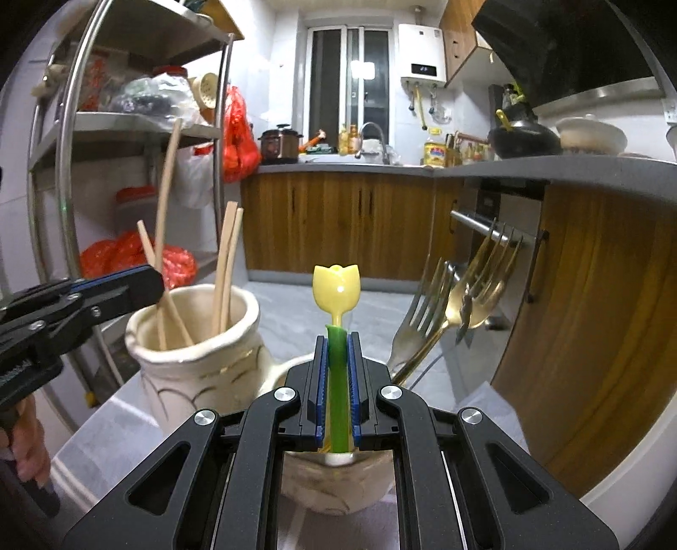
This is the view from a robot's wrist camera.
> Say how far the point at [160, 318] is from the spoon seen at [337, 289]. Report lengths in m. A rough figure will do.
0.11m
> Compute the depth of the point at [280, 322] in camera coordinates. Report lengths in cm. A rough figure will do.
130cm
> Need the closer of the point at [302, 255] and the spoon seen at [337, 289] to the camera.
The spoon seen at [337, 289]
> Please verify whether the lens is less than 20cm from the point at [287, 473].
Yes
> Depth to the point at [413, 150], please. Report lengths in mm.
1750mm
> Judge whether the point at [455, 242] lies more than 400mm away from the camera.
Yes
